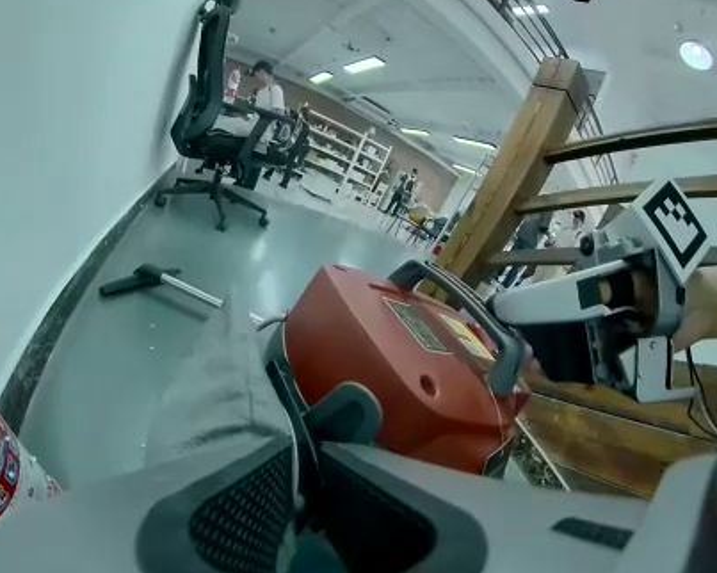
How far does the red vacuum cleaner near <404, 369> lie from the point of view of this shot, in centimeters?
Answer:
14.1 centimeters
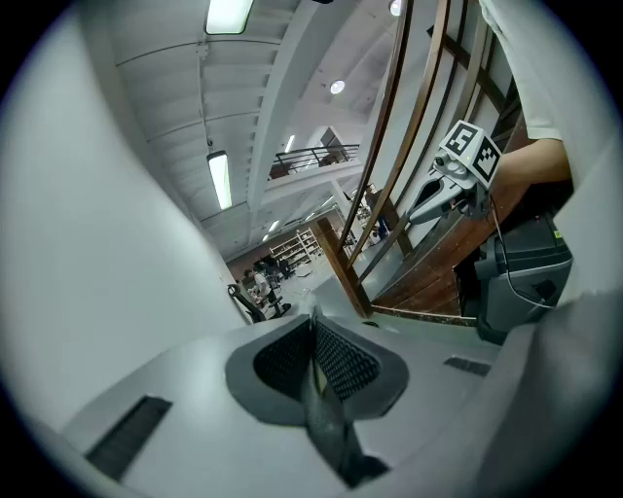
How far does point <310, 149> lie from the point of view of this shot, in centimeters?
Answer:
422.8 centimeters
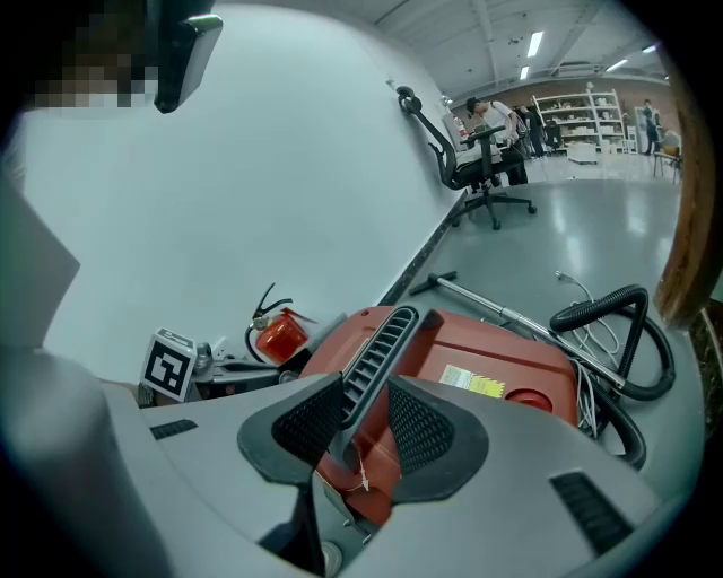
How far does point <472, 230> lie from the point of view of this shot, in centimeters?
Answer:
110.6 centimeters
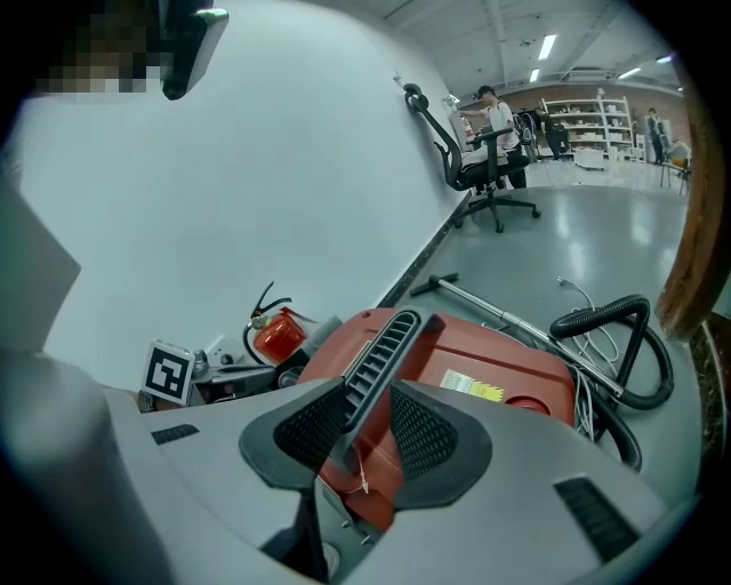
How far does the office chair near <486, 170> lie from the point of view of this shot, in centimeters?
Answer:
82.3 centimeters
